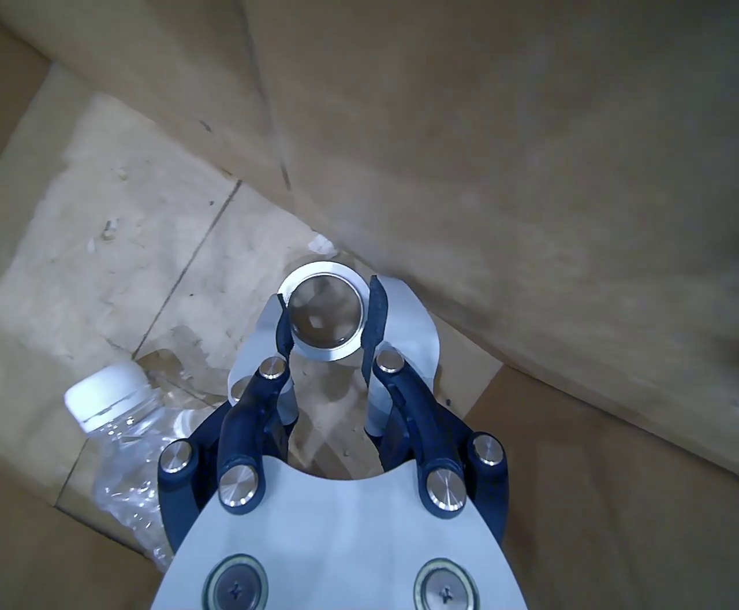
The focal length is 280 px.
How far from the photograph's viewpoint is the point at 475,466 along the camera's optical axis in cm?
6.6

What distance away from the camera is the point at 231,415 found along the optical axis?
0.07m

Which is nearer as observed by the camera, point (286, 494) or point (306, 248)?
point (286, 494)

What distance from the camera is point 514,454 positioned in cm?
13.5

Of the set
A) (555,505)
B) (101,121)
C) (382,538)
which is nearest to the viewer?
(382,538)

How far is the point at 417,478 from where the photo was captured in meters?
0.06

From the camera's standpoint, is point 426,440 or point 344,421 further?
point 344,421

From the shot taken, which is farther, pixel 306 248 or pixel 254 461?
pixel 306 248

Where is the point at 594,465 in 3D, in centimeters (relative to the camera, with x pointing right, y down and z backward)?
(9.6, 6.7, -10.1)

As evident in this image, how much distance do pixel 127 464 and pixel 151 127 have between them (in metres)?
0.16

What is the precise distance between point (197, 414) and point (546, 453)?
0.558ft

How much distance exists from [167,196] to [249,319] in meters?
0.07

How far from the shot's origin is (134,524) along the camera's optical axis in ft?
0.40

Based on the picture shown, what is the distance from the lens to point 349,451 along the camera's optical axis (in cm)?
16.2

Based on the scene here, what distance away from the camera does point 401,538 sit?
0.06 m

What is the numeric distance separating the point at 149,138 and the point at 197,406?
0.462 feet

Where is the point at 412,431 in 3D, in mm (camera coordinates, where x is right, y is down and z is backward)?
(14, 33, -67)

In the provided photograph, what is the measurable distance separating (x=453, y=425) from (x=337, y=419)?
0.10 m

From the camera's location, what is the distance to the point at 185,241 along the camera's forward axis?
5.56 inches

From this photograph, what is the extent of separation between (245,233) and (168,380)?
0.09 metres

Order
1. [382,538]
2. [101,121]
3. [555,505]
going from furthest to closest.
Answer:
1. [101,121]
2. [555,505]
3. [382,538]

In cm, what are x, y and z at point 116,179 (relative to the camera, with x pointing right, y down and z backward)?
(-11.7, -5.9, -13.4)

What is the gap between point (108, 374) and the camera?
0.12 meters
